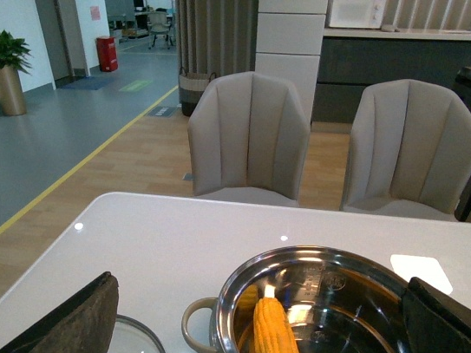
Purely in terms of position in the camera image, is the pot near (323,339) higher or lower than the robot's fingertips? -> Lower.
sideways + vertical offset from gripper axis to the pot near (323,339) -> Right 0.117 meters, then down 0.297 meters.
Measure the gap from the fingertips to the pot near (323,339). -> Roughly 0.393 meters.
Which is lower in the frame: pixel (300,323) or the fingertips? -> Pixel (300,323).
